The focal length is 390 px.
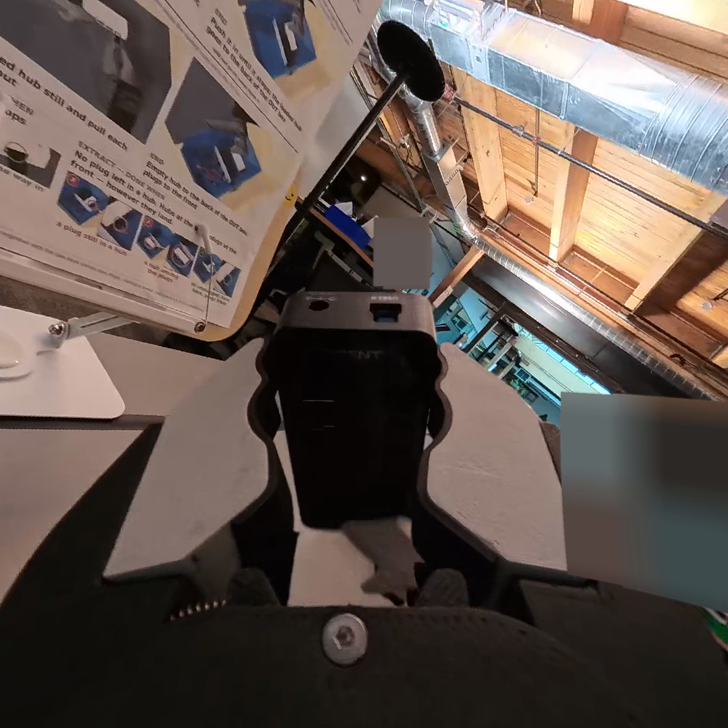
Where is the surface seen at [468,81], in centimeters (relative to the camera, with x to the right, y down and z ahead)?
(101.8, -275.2, 383.3)

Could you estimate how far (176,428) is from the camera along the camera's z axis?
0.088 metres

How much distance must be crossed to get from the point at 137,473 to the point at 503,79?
3.355 m

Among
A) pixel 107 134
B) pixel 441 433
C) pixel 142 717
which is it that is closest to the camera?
pixel 142 717

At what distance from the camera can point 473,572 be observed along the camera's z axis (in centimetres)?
6.5

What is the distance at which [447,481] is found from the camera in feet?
0.248

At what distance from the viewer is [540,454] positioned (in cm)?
8.2

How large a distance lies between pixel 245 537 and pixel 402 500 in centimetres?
9.4

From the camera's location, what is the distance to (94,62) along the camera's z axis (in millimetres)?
248

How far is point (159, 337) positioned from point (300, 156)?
6.780ft

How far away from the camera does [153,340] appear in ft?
6.934

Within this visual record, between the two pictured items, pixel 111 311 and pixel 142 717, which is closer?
pixel 142 717

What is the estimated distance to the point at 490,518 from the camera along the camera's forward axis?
69 mm

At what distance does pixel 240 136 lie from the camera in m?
0.350

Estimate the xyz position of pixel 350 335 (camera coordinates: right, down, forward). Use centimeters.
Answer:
(-0.4, -0.8, 11.6)

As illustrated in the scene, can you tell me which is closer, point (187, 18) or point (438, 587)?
point (438, 587)

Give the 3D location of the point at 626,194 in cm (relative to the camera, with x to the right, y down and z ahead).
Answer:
(278.6, -177.9, 416.6)

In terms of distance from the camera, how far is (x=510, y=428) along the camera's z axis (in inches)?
3.51

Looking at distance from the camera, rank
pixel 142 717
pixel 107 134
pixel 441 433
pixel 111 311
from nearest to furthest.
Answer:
pixel 142 717 < pixel 441 433 < pixel 107 134 < pixel 111 311

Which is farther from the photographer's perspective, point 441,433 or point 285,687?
point 441,433

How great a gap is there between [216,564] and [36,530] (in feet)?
0.960

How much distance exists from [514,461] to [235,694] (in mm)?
62

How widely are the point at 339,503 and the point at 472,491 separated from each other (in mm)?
85
